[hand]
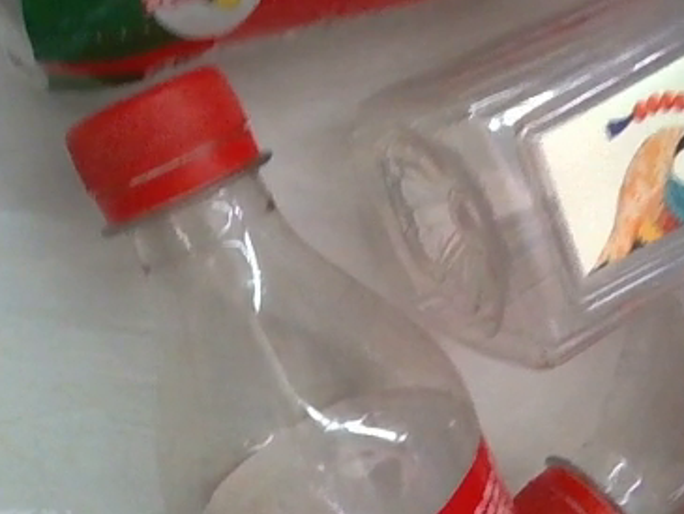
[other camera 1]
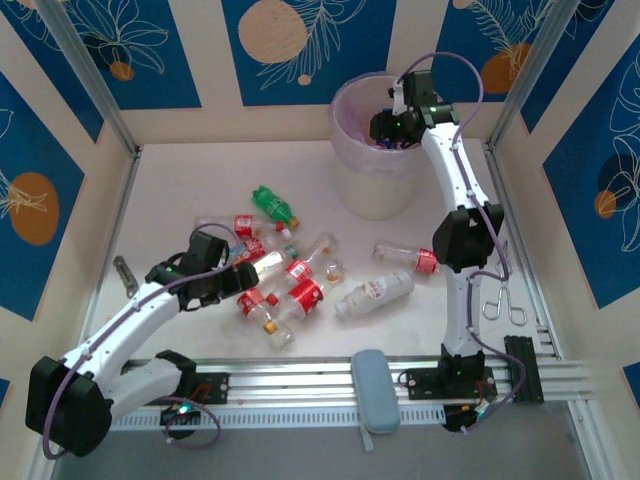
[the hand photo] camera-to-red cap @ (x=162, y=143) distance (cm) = 11.7
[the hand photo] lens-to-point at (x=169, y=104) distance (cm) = 11.7
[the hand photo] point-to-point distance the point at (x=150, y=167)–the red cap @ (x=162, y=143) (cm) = 0.4
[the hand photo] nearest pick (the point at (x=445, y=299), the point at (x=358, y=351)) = point at (x=358, y=351)
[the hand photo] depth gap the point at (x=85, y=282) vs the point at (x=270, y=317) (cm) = 2.5
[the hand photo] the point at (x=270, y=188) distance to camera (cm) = 16.6
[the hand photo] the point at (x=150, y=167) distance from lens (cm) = 11.8
